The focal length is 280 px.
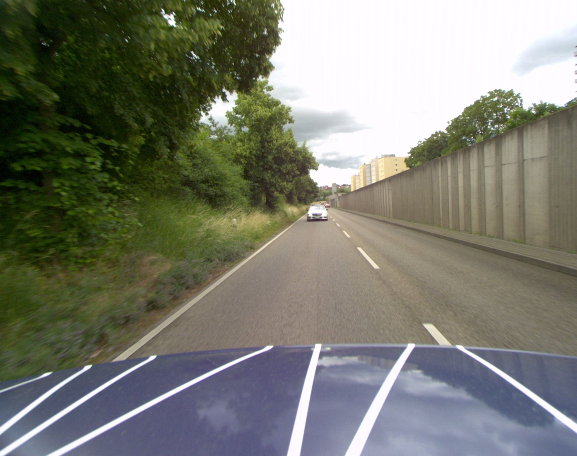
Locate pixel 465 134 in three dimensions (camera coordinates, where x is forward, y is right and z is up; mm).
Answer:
(53571, 37889, 19918)

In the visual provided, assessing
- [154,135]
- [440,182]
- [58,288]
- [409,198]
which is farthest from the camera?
[409,198]

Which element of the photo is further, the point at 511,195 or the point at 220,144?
the point at 220,144

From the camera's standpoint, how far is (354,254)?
8.89 metres

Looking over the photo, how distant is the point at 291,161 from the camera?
22323 mm

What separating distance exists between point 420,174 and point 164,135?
13021 millimetres

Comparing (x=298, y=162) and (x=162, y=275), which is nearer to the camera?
(x=162, y=275)

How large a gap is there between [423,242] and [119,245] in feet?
31.4

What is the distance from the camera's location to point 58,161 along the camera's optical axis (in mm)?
4998

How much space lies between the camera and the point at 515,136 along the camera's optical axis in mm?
6930

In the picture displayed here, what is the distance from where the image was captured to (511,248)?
7.51 meters

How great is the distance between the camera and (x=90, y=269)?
538 centimetres

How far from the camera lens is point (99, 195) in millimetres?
5313

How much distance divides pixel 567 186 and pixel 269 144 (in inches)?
769

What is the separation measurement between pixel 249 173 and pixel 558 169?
1857cm

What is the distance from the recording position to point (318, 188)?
62.6 meters

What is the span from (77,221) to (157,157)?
1909 mm

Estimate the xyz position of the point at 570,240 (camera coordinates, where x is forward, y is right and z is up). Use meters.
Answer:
(5.59, 6.41, -0.29)

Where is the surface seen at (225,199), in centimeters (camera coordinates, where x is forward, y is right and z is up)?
(1453, -313, 149)

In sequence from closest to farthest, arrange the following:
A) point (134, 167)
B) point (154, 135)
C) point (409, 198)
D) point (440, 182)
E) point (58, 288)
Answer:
point (58, 288), point (154, 135), point (134, 167), point (440, 182), point (409, 198)

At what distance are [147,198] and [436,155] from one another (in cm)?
7647

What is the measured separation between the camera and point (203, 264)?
24.2 ft
